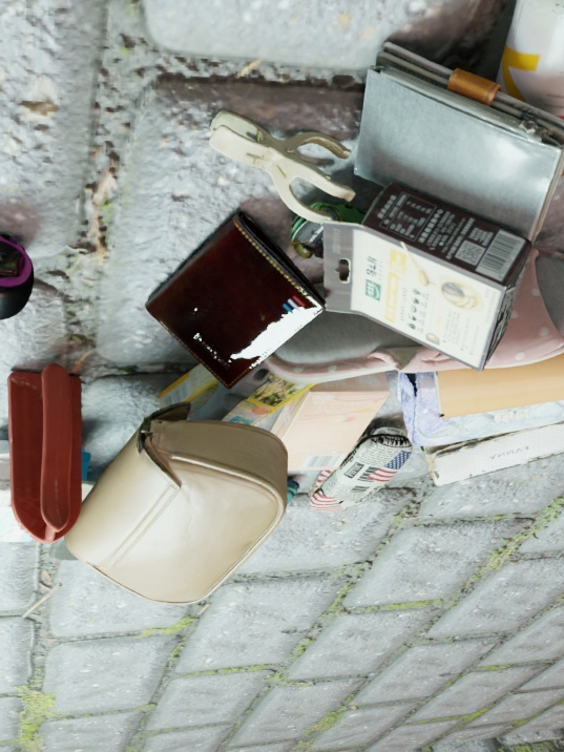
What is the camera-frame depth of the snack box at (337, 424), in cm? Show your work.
Opposite edges: (287, 453), (387, 380)
True span parallel to the image plane ≈ 12.3 cm
Span in the image = √((387 − 287)² + (453 − 380)²) = 124 px
Focal length ≈ 960 px
Depth = focal length × true span / span in the image = 960 × 12.3 / 124 = 95.2 cm
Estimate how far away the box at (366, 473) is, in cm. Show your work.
Opposite edges: (315, 510), (403, 430)
True span parallel to the image plane ≈ 13.1 cm
Span in the image = √((403 − 315)² + (510 − 430)²) = 119 px
Depth = focal length × true span / span in the image = 960 × 13.1 / 119 = 105.7 cm
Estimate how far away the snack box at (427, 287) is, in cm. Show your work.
Opposite edges: (323, 231), (511, 306)
True span parallel to the image plane ≈ 13.9 cm
Span in the image = √((511 − 323)² + (306 − 231)²) = 202 px
Depth = focal length × true span / span in the image = 960 × 13.9 / 202 = 66.1 cm
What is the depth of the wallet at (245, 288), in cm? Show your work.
Opposite edges: (186, 350), (285, 253)
True span parallel to the image plane ≈ 10.5 cm
Span in the image = √((285 − 186)² + (350 − 253)²) = 139 px
Depth = focal length × true span / span in the image = 960 × 10.5 / 139 = 72.5 cm
